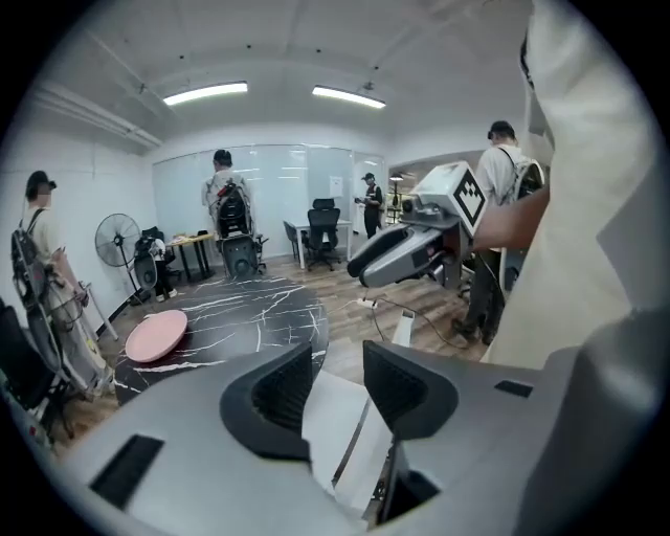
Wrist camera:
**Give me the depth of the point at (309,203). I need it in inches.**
It's roughly 125.4 inches from the lens.

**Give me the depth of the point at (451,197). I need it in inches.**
It's roughly 5.7 inches from the lens.

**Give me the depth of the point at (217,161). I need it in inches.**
It's roughly 44.1 inches from the lens.

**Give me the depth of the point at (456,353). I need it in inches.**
It's roughly 39.8 inches from the lens.

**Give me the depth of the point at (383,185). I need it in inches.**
It's roughly 144.5 inches from the lens.

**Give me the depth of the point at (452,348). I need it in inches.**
It's roughly 41.9 inches from the lens.

